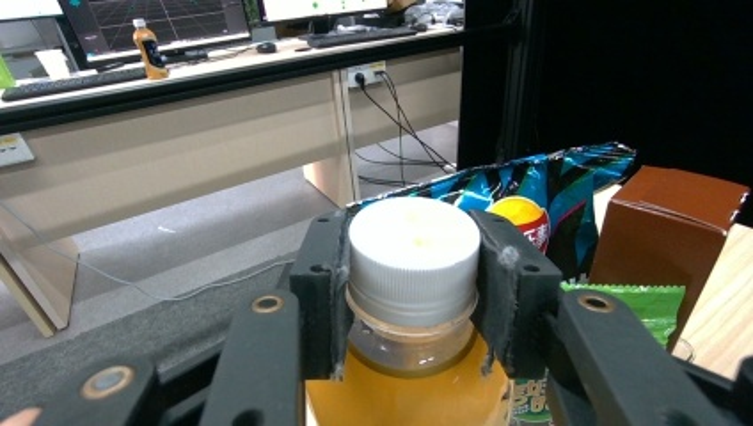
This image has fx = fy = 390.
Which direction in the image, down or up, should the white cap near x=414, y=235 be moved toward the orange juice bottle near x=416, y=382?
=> down
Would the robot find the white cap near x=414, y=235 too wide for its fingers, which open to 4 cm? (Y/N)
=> N
